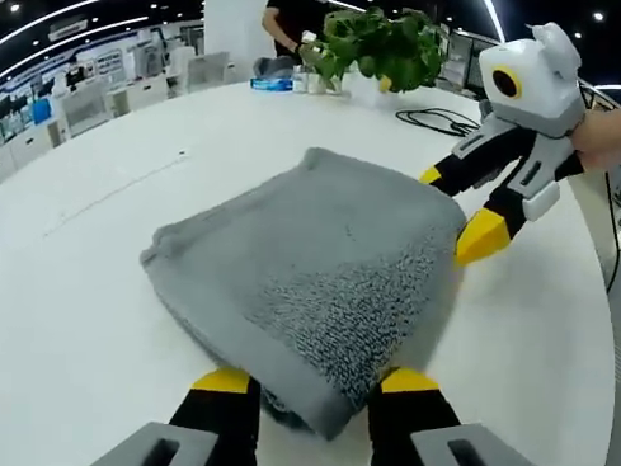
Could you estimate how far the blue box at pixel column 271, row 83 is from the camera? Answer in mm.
764 mm
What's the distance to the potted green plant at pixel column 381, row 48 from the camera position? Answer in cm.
51.8 cm
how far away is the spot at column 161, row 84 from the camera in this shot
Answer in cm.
196.9 cm
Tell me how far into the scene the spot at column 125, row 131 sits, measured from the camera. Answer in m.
0.512 m
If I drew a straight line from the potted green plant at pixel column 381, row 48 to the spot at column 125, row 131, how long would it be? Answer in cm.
65.0 cm
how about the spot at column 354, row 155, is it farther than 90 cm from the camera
no
